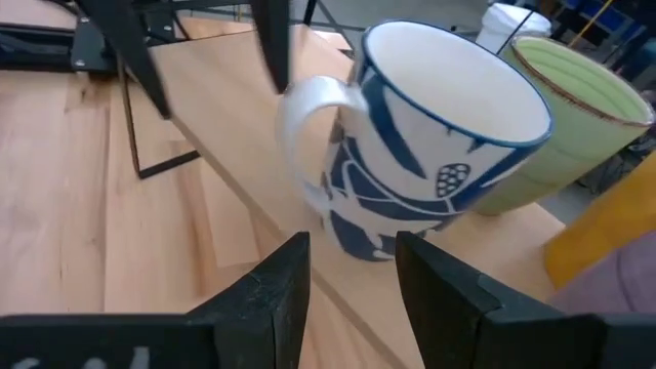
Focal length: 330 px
If a cloth were dragged sideways across the view toward the right, which would be the final one it met, the green mug seen at (602, 113) or the handle seen at (320, 92)?
Answer: The green mug.
Suppose someone at the camera is told the handle seen at (320, 92) is leftward of the green mug seen at (602, 113). Were they told the truth?
Answer: Yes.
